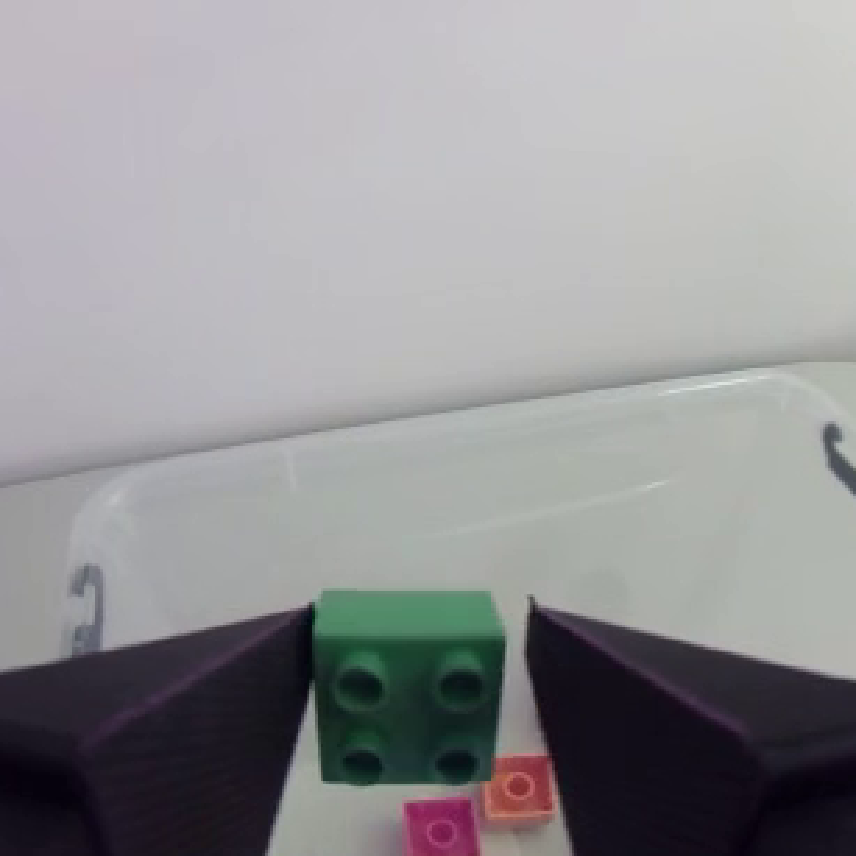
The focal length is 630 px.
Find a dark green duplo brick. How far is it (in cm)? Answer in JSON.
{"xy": [405, 642], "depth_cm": 9.5}
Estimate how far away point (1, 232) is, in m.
0.340
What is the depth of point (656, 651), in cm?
7.0
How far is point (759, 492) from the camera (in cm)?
24.3
